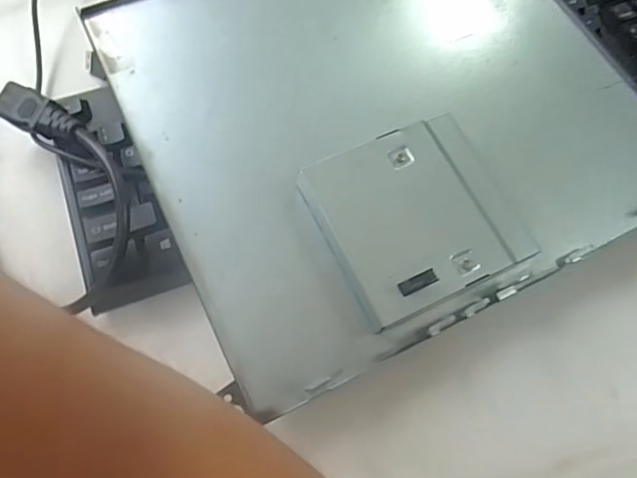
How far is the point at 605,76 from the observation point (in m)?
0.32

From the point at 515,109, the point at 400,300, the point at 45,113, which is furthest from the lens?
the point at 515,109

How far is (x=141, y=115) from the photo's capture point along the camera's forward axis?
0.923ft

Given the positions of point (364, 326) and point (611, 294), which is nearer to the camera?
point (364, 326)

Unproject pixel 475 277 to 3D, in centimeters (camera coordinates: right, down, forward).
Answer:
(7.7, 1.9, 25.0)

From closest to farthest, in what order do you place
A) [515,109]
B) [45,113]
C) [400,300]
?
[400,300] < [45,113] < [515,109]

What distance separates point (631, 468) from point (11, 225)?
35.6 centimetres

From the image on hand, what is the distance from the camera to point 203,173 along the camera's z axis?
0.28 metres

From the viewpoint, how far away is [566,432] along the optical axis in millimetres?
263

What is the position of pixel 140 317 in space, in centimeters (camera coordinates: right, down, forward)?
(-9.9, 4.3, 27.2)

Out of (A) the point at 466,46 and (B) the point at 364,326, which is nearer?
(B) the point at 364,326

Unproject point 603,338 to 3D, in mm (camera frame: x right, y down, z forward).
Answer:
(155, 54, 282)

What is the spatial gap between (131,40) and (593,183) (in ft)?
0.94

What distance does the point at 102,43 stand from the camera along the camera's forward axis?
294mm

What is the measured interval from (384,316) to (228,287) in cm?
7.9

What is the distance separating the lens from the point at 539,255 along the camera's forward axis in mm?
266

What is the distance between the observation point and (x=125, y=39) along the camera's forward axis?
0.978 feet

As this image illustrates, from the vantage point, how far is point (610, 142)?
0.30m

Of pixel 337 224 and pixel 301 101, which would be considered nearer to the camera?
pixel 337 224

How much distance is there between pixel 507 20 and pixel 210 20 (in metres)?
0.19

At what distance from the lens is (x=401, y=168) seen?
0.882 ft

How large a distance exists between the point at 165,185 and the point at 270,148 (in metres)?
0.06

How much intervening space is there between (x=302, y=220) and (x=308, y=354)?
0.07m
